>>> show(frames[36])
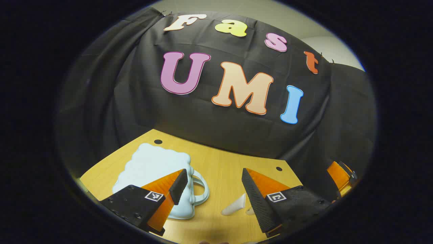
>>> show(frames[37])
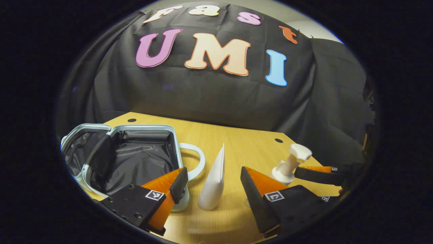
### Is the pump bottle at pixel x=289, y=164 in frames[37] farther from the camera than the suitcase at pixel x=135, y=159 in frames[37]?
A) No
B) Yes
A

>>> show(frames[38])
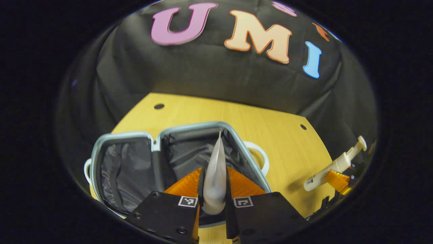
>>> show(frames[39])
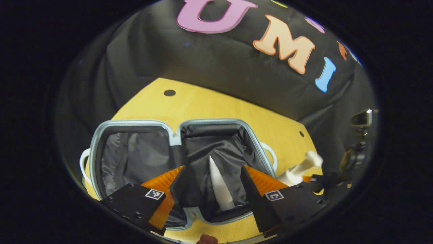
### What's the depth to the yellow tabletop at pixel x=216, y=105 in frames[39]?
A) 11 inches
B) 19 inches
B

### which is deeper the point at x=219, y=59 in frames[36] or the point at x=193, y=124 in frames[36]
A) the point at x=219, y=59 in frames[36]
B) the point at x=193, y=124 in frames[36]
B

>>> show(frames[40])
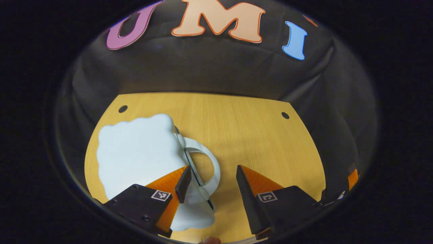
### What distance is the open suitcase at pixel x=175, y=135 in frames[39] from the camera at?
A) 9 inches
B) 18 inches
A

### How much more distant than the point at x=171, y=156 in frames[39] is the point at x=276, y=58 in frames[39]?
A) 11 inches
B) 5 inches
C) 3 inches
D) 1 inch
B

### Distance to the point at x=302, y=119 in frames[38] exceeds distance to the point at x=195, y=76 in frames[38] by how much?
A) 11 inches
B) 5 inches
B

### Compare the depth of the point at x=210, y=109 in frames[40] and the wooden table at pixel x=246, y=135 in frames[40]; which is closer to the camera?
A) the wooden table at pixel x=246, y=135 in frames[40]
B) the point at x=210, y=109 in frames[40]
A

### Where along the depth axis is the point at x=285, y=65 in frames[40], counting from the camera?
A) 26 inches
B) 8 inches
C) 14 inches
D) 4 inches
C

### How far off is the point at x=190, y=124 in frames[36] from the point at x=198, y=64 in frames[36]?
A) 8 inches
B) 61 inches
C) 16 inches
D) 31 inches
C

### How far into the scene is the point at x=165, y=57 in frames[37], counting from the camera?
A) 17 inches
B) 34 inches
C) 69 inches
A

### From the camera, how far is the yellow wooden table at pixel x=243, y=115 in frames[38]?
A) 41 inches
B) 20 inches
B

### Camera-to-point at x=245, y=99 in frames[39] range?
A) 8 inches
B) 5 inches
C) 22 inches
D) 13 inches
C

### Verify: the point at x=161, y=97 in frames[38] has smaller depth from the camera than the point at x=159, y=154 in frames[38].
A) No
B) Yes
A

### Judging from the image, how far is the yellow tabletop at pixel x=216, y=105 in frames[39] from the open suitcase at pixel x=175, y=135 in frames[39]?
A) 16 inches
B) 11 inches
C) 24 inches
B

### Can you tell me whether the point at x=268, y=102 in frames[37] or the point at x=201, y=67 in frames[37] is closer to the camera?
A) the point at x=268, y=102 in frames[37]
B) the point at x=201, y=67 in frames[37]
B

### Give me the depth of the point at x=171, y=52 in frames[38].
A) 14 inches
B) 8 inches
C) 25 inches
A

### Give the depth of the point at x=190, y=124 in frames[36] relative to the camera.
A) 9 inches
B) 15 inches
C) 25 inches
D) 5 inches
C

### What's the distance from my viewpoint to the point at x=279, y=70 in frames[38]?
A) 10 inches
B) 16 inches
B

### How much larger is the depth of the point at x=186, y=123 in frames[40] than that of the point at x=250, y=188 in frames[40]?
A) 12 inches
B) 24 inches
A

